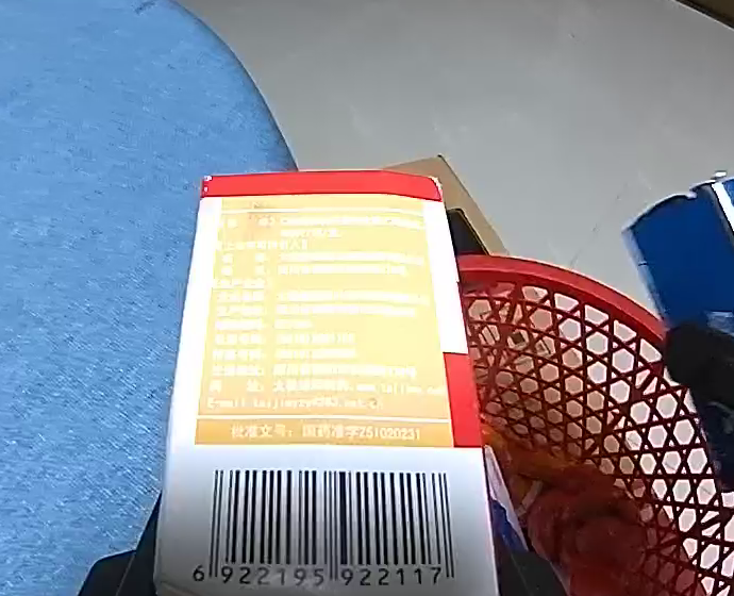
**What distance is there between the point at (604, 539) and the point at (628, 419)? Answer in inches. Leave out the unit.**
2.7

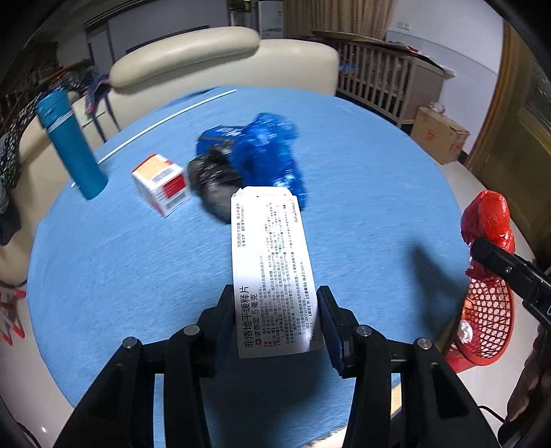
**What distance is there between the point at (308, 105) and the point at (164, 96)? Answer in inches. Leave out the unit.**
18.9

